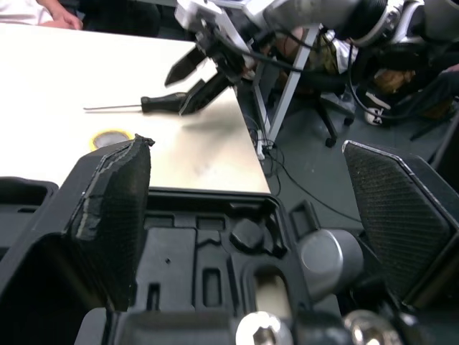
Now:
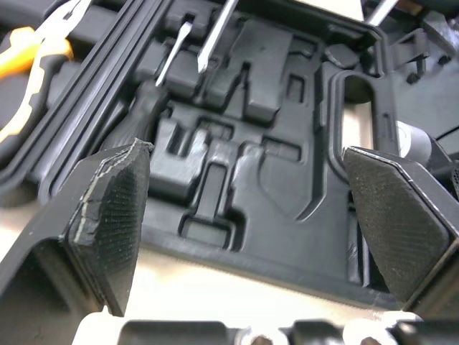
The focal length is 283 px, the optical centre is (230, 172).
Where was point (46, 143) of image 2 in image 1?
out of view
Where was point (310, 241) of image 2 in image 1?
out of view
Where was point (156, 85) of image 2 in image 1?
out of view
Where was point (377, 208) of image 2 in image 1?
on the gripper
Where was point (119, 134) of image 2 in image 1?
out of view
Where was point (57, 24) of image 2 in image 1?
out of view
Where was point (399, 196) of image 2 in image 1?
on the gripper
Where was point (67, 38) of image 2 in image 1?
out of view
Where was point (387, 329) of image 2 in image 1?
on the gripper
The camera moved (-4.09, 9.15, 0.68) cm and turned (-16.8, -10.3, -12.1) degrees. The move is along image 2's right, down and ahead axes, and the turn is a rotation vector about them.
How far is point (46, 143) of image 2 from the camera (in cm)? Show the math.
Match in image 1: out of view, so can't triangulate
Estimated depth ~ 14.1 cm
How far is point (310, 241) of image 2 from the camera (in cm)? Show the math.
Match in image 1: out of view, so can't triangulate
Estimated depth ~ 14.6 cm
